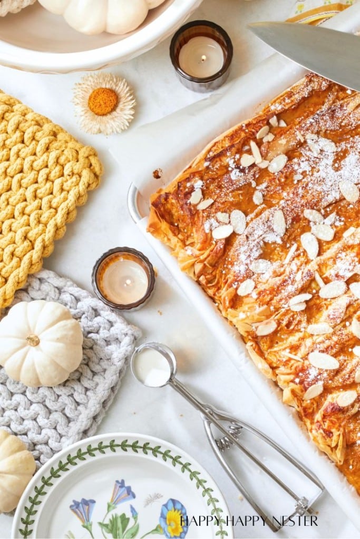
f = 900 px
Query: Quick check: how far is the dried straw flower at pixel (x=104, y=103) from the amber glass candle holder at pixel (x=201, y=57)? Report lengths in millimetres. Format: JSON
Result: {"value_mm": 95}
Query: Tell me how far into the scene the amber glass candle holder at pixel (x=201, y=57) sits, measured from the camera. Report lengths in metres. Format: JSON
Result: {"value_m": 0.792}
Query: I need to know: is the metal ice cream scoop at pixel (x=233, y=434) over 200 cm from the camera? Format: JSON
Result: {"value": false}
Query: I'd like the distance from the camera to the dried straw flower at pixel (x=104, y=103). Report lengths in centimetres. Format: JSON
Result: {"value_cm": 78.3}
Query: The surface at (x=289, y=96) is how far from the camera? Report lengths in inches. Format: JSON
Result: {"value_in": 28.7}
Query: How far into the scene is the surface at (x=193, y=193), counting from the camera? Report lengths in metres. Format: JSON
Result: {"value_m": 0.717}
